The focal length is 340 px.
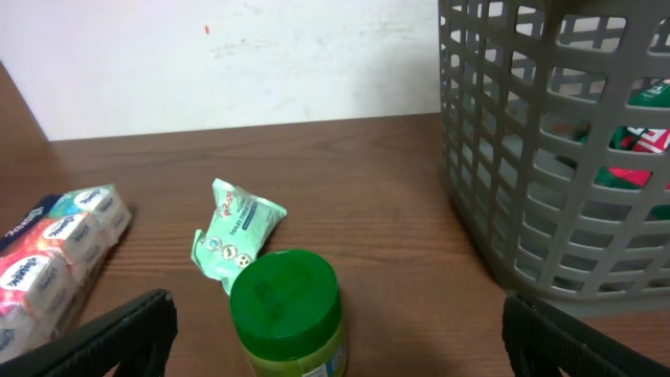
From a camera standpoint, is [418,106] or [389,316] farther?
[418,106]

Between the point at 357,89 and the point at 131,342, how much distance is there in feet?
1.822

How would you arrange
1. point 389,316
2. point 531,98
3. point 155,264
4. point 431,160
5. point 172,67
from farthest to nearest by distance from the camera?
point 172,67, point 431,160, point 155,264, point 389,316, point 531,98

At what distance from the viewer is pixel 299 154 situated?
0.521 metres

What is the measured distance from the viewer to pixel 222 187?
1.165 feet

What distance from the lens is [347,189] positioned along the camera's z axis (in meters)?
0.435

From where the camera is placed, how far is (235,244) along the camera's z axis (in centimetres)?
30.7

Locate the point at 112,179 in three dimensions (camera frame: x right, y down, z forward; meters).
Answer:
(-0.334, -0.014, 0.501)

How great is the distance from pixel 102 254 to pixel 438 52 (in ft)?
1.771

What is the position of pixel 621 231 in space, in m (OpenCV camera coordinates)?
(0.163, 0.024, 0.192)

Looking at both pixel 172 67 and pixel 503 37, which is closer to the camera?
pixel 503 37

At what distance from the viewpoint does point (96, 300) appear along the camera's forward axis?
315mm

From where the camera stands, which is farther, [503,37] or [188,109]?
[188,109]

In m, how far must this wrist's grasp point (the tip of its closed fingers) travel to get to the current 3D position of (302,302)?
0.109

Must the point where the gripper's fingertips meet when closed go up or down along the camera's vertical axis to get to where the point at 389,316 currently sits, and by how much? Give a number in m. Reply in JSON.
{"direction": "down", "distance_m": 0.071}

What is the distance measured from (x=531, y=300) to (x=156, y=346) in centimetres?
9.6

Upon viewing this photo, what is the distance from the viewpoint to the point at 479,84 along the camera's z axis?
24.2cm

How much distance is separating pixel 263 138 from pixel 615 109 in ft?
1.628

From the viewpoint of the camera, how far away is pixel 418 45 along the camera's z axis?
0.546 metres

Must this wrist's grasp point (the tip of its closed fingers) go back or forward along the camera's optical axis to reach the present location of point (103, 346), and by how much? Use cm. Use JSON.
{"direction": "back", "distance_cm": 2.5}

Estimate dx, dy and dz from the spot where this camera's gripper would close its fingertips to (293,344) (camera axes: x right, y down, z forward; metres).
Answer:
(-0.023, 0.050, 0.088)

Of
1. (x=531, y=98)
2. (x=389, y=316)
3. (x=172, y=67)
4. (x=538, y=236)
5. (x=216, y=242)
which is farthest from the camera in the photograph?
(x=172, y=67)

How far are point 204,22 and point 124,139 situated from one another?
26.6 cm

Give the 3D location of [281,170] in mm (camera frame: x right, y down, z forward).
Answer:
(-80, -27, 486)

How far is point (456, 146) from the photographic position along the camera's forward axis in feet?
1.041

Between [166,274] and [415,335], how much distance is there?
242 mm

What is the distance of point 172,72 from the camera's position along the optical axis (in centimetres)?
57.1
